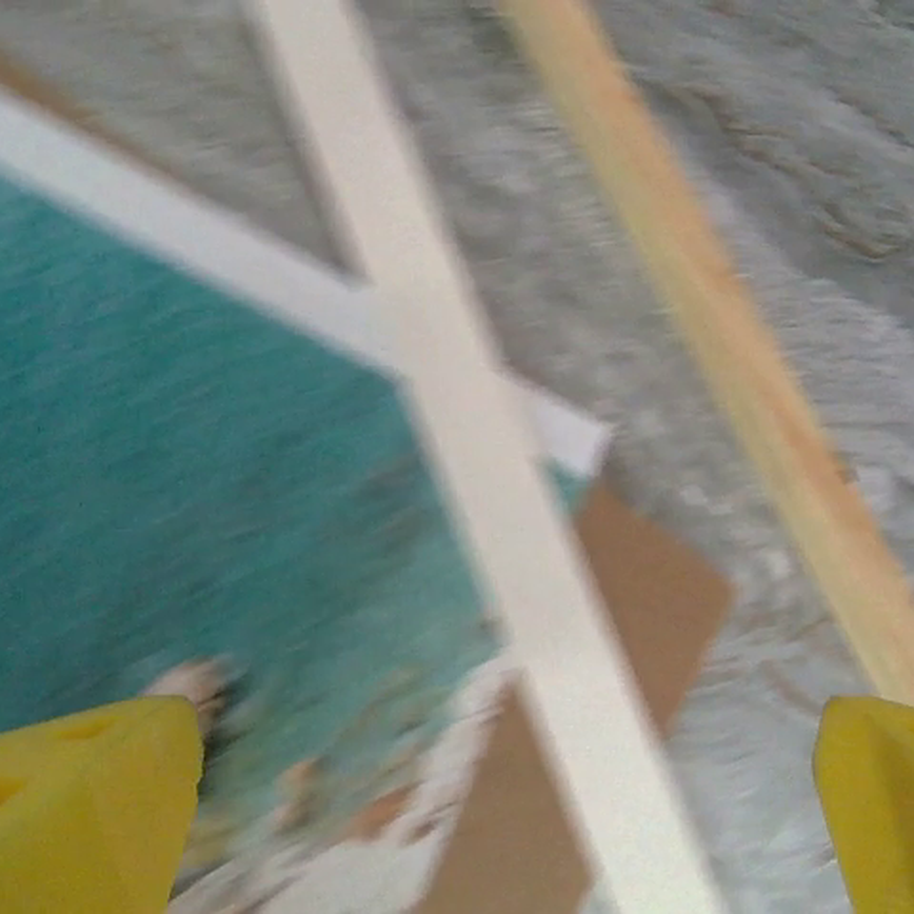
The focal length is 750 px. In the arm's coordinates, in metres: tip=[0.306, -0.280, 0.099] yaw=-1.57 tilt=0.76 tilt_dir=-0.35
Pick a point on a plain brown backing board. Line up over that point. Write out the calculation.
Plain brown backing board: pixel (511, 861)
Where the gripper would land: (400, 703)
Gap right in the image ≈ 0.026 m
Gap up in the image ≈ -0.035 m
Image right, in the arm's axes = (cos(yaw), sin(yaw)) = (cos(-1.57), sin(-1.57)) = (0.001, -1.000)
Image up, in the arm's axes = (-sin(yaw), cos(yaw)) = (1.000, 0.001)
Move = gap right · image right + gap up · image up = 0.026 · (0.001, -1.000) + (-0.035) · (1.000, 0.001) = (-0.035, -0.026) m
Target = tip + move = (0.306, -0.280) + (-0.035, -0.026) = (0.271, -0.306) m
Distance to move = √((-0.035)² + (-0.026)²) = 0.044 m
Lined up before moving (within 0.02 m)? 0.044 ≥ 0.02, so no
